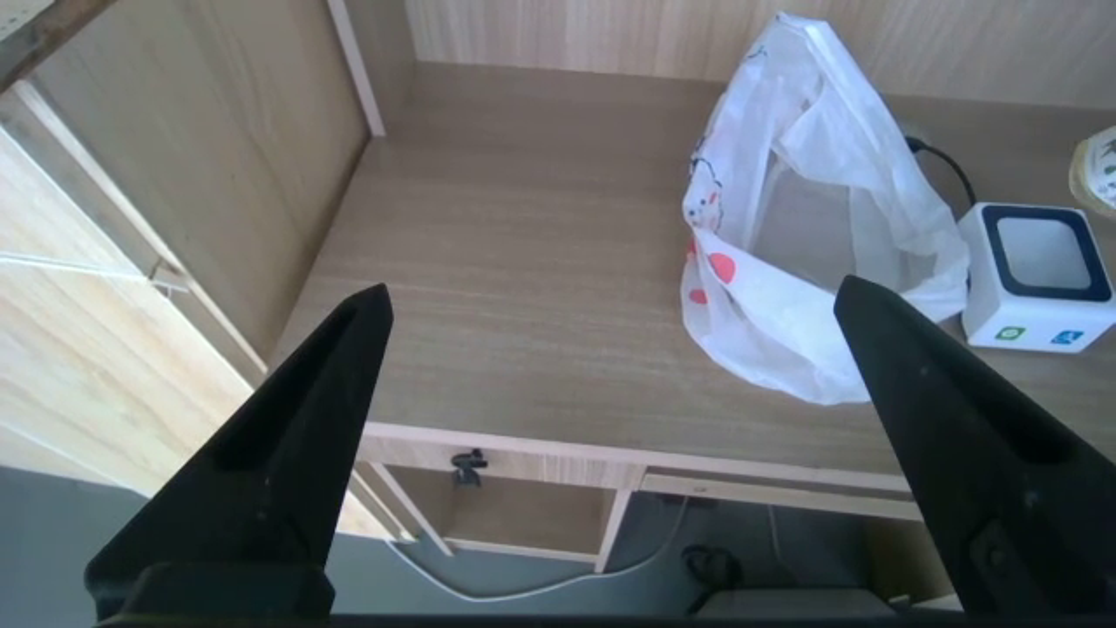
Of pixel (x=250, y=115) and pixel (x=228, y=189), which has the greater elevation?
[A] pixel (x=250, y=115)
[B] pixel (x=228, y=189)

[A]

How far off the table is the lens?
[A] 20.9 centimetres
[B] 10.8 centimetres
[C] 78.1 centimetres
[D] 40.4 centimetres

[D]

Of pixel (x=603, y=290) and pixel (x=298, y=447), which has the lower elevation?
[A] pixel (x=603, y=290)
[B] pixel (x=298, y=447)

[A]

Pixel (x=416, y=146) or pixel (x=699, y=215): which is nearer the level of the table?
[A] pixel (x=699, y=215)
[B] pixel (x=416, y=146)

[B]

